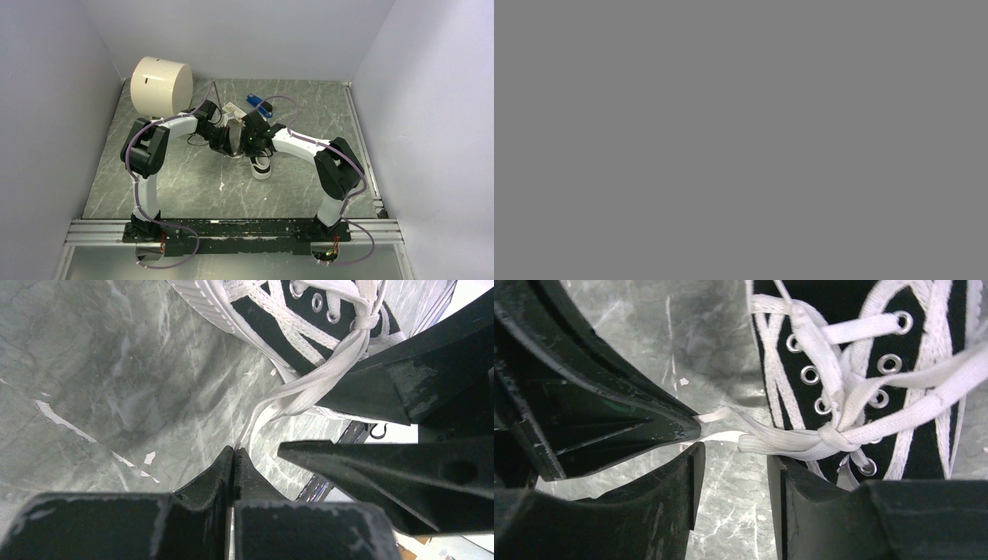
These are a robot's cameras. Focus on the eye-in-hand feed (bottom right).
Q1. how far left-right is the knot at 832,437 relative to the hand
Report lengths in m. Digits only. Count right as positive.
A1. 0.041

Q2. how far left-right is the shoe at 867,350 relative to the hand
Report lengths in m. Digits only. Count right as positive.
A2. 0.055

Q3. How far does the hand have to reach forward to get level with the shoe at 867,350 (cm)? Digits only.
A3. 0.5

